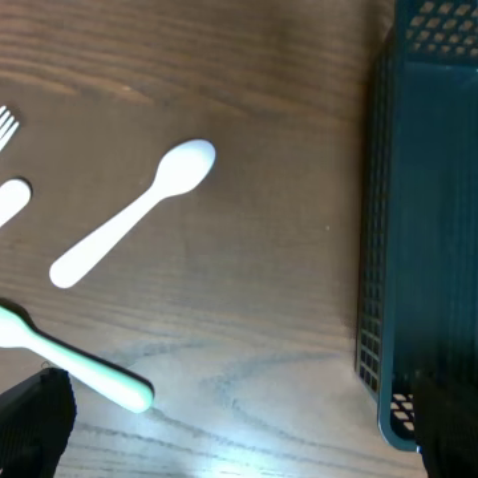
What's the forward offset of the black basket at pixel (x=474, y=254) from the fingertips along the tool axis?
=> 237 mm or so.
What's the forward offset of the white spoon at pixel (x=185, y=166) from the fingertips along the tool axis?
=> 253 mm or so.
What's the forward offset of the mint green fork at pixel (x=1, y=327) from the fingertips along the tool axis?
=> 185 mm or so.
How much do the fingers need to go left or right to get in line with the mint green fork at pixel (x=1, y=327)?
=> 174 mm left to line up with the mint green fork at pixel (x=1, y=327).
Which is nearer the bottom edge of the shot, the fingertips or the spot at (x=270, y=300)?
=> The fingertips are closer to the bottom edge than the spot at (x=270, y=300).
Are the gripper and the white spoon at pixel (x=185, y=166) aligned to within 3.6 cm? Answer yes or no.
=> No.
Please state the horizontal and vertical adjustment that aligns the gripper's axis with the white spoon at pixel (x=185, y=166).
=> The alignment correction needed for the white spoon at pixel (x=185, y=166) in the end effector's frame is 40 mm left and 24 mm down.
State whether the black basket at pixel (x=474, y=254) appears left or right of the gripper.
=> It's right for the black basket at pixel (x=474, y=254).
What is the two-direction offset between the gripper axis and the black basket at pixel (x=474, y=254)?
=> To center the black basket at pixel (x=474, y=254) on the tool axis, the gripper moves 193 mm right and 92 mm down.
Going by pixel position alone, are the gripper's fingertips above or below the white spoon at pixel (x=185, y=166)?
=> In the frame, the gripper's fingertips are below the white spoon at pixel (x=185, y=166).
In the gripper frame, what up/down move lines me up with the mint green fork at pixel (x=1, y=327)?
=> The gripper's vertical error to the mint green fork at pixel (x=1, y=327), expressed in its own frame, is 126 mm down.
